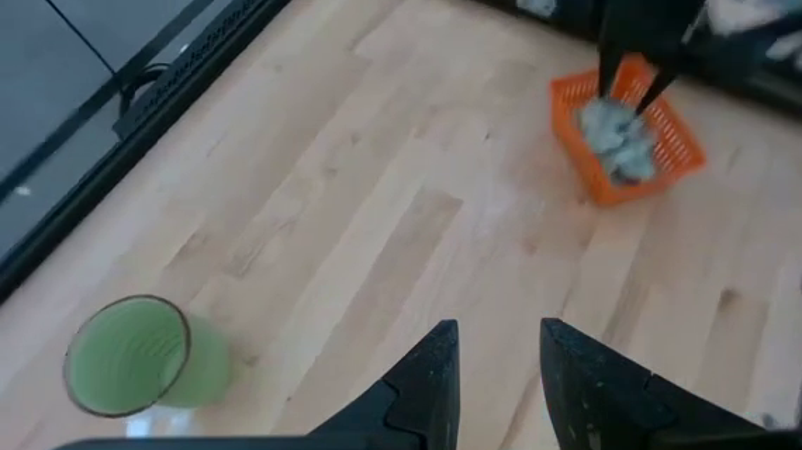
> gripper to the green cup at <148, 359>: go left or go right?
left
> How much further along its pointing direction must the tool tip go to reach the level of the green cup at <148, 359>? Give it in inches.
9.4
